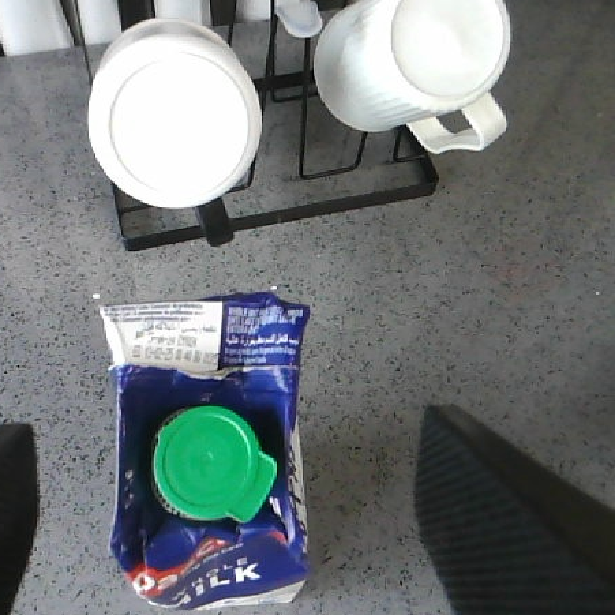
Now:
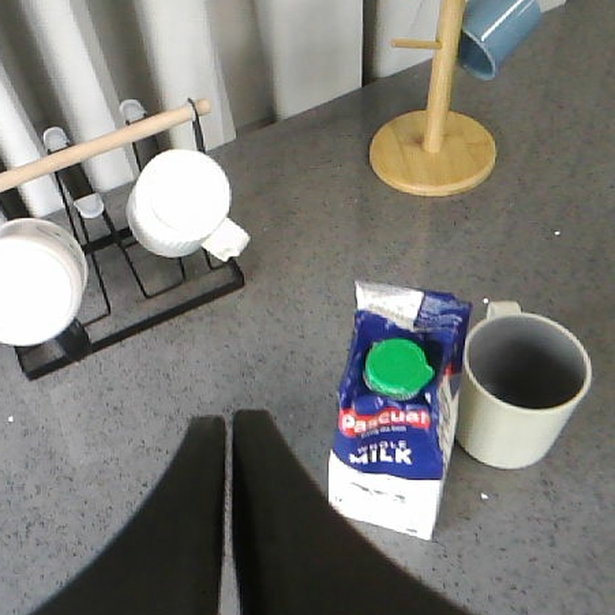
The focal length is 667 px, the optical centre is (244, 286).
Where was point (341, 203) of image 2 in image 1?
[580, 114]
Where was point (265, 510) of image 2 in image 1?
on the gripper
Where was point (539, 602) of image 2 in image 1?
out of view
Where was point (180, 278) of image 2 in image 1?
[351, 162]
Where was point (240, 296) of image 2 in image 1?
[425, 206]
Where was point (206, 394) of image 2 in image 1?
[364, 331]
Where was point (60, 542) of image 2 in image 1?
hidden
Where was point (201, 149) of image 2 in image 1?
out of view
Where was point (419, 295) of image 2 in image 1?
out of view
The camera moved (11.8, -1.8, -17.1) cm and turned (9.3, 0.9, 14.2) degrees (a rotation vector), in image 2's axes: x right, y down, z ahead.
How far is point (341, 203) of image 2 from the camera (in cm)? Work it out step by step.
Same point in image 1: (580, 114)
Lens distortion: small
Corrected for the turn = (580, 114) rotated by (-9.3, -0.9, -14.2) degrees = (518, 154)
Parallax in x = 518 − 341 = 177 px
Pixels from centre = 518 − 244 = 274 px
Depth = (focal length × move right − pixels from centre × move ahead) ÷ parallax = (667 × 11.8 − 274 × (-17.1)) ÷ 177 = (7870.6 − (-4685.4)) ÷ 177 = 12556 ÷ 177 = 70.9 cm
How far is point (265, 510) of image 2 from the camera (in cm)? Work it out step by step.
Same point in image 1: it moves with the camera, so can't triangulate
Depth by eye ≈ 8.1 cm
